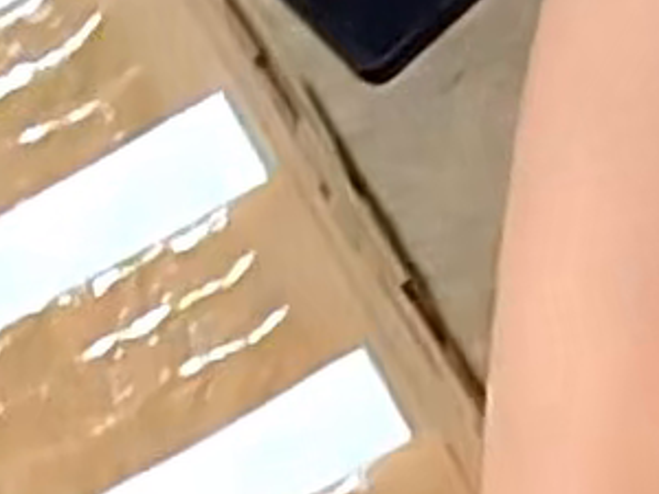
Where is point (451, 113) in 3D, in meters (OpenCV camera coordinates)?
(0.050, -0.055, 0.643)

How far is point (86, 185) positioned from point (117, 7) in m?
0.053

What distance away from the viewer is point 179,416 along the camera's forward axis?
43.9 centimetres

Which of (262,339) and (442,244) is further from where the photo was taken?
(442,244)

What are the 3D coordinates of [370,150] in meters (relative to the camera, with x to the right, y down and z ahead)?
(0.017, -0.039, 0.640)

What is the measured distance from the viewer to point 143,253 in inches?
17.72

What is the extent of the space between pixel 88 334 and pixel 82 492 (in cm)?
4.4

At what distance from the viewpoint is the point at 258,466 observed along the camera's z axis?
1.422ft

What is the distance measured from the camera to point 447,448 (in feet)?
1.407

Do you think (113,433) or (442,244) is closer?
(113,433)

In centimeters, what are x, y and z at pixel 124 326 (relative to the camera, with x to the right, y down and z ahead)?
(-5.8, 2.2, 44.6)

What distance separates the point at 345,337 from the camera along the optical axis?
17.42 inches

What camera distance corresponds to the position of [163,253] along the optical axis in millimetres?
450

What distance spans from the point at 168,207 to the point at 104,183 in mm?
20

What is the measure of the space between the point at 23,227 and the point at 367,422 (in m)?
0.113

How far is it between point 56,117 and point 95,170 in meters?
0.020

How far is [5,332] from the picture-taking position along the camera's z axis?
44.5 centimetres

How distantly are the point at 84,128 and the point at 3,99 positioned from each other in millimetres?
26

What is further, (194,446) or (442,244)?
(442,244)

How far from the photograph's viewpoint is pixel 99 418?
1.442ft

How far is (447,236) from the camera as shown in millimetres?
633
